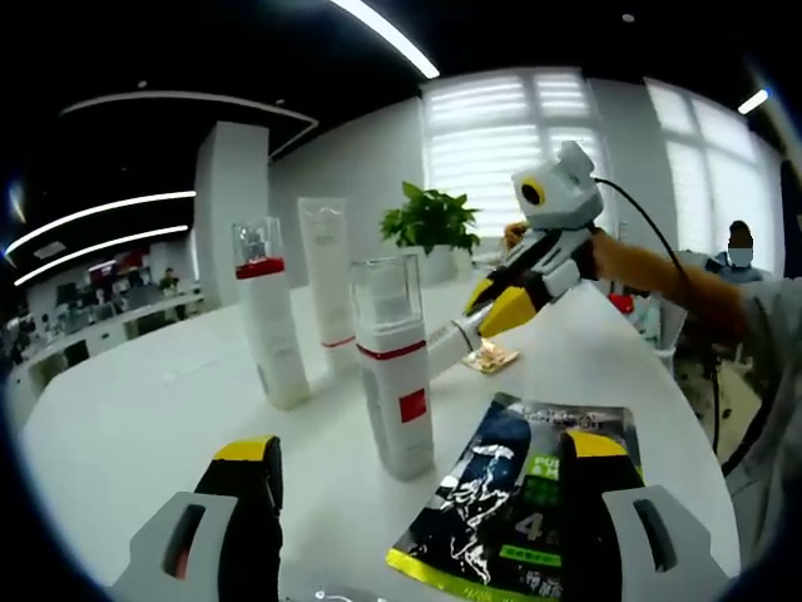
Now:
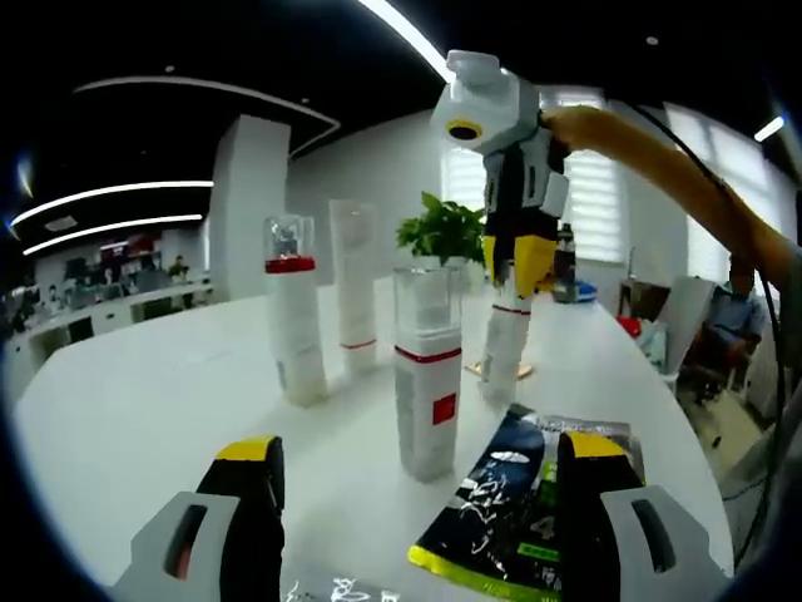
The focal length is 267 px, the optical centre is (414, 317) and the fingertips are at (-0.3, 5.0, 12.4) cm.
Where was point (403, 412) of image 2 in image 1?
[373, 411]
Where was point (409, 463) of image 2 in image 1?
[387, 462]
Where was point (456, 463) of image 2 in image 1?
[437, 460]
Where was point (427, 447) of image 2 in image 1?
[401, 445]
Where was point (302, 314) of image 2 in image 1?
[275, 316]
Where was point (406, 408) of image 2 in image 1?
[375, 406]
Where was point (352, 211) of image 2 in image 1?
[322, 208]
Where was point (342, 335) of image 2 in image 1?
[322, 334]
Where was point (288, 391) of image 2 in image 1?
[271, 395]
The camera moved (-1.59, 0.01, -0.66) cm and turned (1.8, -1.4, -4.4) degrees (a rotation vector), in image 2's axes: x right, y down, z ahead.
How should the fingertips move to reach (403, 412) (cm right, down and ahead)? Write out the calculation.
Match in image 1: (373, 411)
Lens distortion: small
With the camera's turn undone = (373, 411) rotated by (-1.8, 1.4, 4.4) degrees = (372, 417)
Disparity in x = 372 - 403 = -31 px
Pixels from centre = 372 - 414 = -42 px
Depth = (focal length * move right - pixels from centre * move ahead) / disparity = (267 * (-1.59) - (-42) * (-0.66)) / (-31) = (-424.53 - 27.72) / (-31) = -452.25 / (-31) = 14.6 cm
Right of the camera ~ -0.6 cm
Down from the camera ~ 5.4 cm
Offset = (right, down, depth) - fingertips = (-0.6, 5.4, 14.6) - (-0.3, 5.0, 12.4) = (-0.3, 0.4, 2.2) cm
Between the fingers? no
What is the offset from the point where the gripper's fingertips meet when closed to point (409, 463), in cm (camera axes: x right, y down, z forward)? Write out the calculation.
Match in image 1: (387, 462)
Lens distortion: too large to triangulate
Depth ~ 14.4 cm
Right of the camera ~ -0.3 cm
Down from the camera ~ 8.8 cm
Offset = (right, down, depth) - fingertips = (-0.3, 8.8, 14.4) - (-0.3, 5.0, 12.4) = (0.0, 3.8, 2.0) cm
Between the fingers? no
